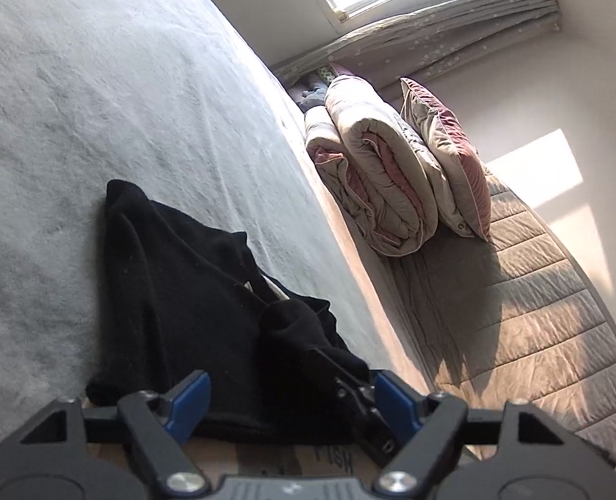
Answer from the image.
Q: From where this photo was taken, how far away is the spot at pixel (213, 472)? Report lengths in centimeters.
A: 16.3cm.
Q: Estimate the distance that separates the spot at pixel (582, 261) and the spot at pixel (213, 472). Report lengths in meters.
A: 1.369m.
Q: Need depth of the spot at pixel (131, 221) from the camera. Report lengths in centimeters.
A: 19.1cm.
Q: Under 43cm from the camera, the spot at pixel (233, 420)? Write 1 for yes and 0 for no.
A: 1
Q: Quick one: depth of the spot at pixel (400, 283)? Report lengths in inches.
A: 46.4in.
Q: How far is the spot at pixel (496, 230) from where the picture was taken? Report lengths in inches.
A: 48.9in.
